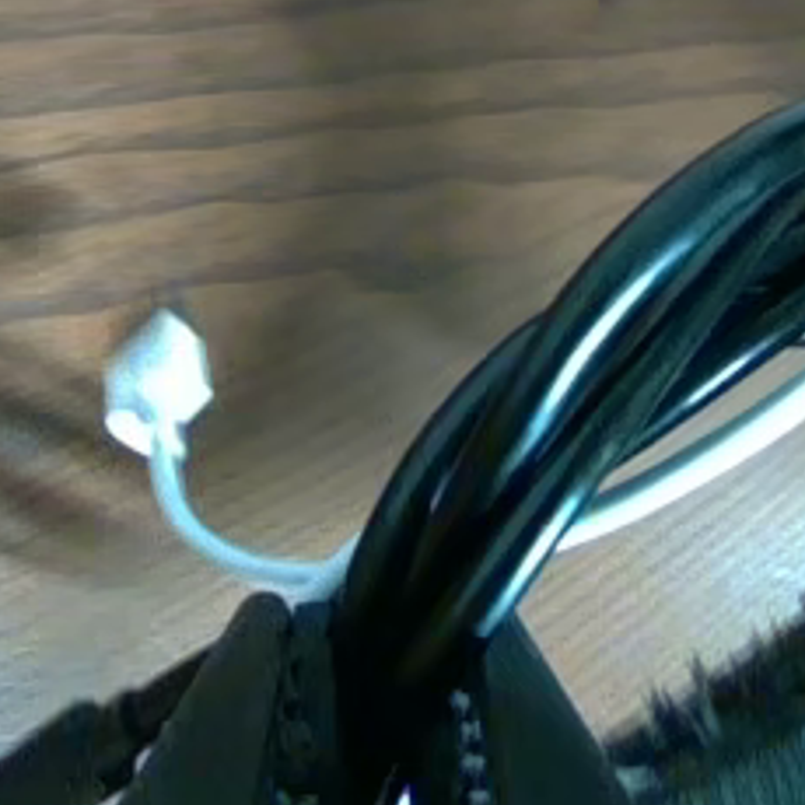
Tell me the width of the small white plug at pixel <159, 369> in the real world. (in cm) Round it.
About 2 cm
